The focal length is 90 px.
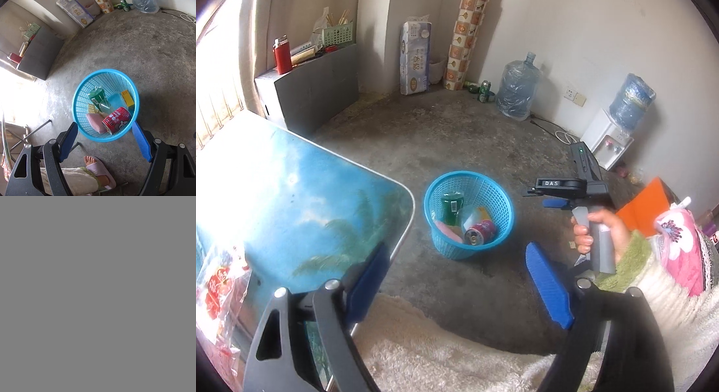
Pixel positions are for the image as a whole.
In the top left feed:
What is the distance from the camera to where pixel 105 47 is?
0.64 metres

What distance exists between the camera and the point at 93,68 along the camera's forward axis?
64.2cm

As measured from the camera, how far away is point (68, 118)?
659 mm

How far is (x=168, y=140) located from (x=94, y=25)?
4.001ft

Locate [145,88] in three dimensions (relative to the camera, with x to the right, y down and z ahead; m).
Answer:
(0.250, -0.054, 0.440)

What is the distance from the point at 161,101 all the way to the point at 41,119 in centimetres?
108.2

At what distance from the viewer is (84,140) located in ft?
1.81

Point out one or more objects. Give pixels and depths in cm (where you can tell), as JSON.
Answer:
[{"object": "blue mesh basket", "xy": [81, 96]}, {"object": "red milk can", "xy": [116, 120], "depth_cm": 28.4}, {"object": "yellow box", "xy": [127, 98], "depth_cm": 35.4}, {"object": "pink sponge", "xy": [94, 123], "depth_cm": 31.9}, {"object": "green bottle", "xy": [97, 96], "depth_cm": 33.9}]

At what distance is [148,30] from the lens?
49.4 centimetres

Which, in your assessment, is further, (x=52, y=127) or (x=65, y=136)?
(x=52, y=127)

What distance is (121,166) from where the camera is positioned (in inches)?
15.77

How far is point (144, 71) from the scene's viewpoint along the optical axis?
0.46 m

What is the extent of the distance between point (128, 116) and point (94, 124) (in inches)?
4.80

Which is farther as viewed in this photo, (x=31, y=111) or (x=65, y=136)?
(x=31, y=111)

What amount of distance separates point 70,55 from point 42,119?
73.2 centimetres

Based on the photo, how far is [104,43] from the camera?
66.2 cm

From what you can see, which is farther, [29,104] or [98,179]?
[29,104]

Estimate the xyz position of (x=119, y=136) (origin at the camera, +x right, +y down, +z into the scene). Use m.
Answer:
(0.062, 0.111, 0.250)
